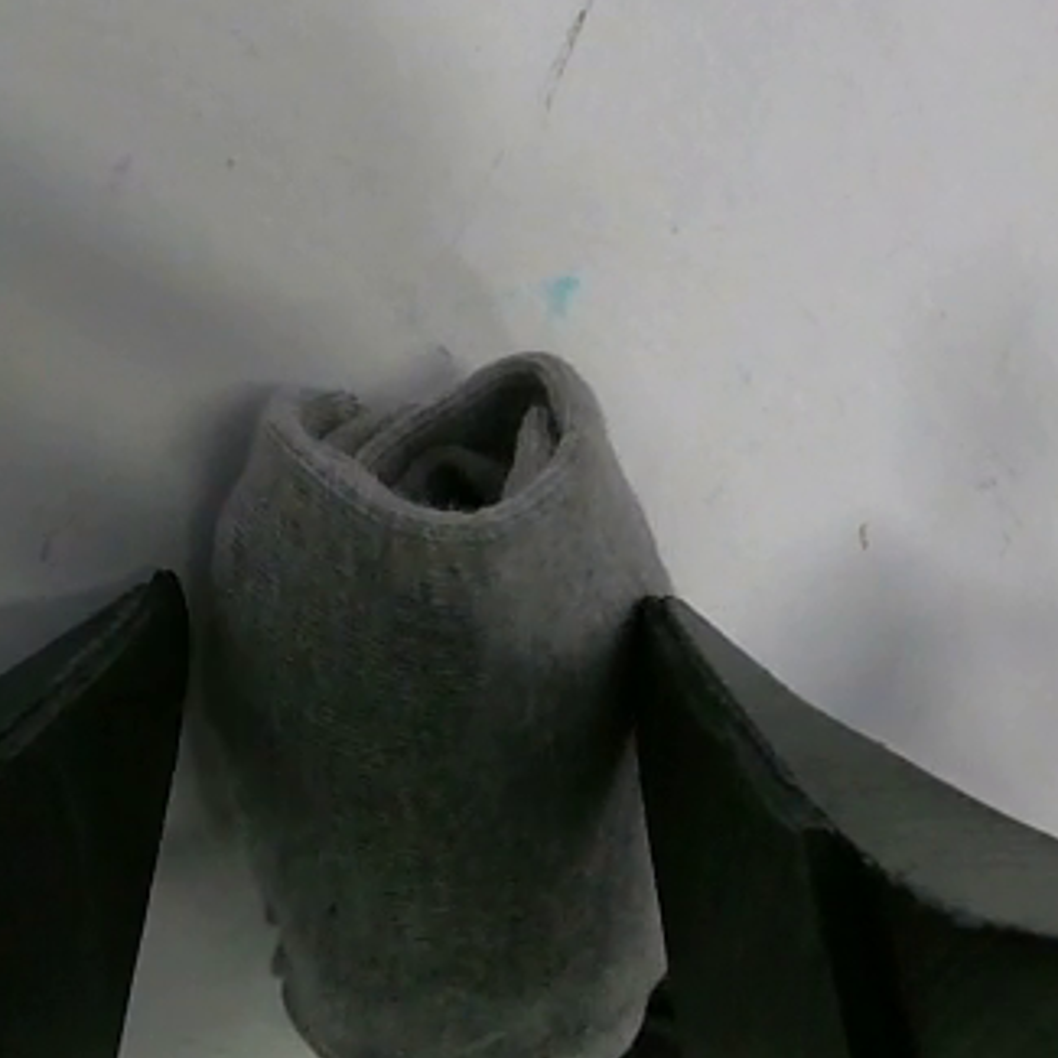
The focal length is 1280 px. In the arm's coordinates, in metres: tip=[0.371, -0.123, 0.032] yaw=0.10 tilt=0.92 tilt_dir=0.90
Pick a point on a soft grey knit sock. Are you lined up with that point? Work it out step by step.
Soft grey knit sock: pixel (437, 571)
Where the gripper would land, going straight down: (407, 618)
Error right in the image ≈ -0.008 m (as if seen from straight overhead; perspective puts the point's pixel right of the landing spot)
Error up in the image ≈ 0.011 m
Image right, in the arm's axes = (cos(yaw), sin(yaw)) = (cos(0.10), sin(0.10)) = (0.995, 0.100)
Image up, in the arm's axes = (-sin(yaw), cos(yaw)) = (-0.100, 0.995)
Move = error right * image right + error up * image up = -0.008 * (0.995, 0.100) + 0.011 * (-0.100, 0.995) = (-0.009, 0.010) m
Target = tip + move = (0.371, -0.123) + (-0.009, 0.010) = (0.362, -0.113) m
Length of the move = sqrt((-0.009)^2 + 0.010^2) = 0.013 m
Lined up (within 0.02 m)? 0.013 < 0.02, so yes
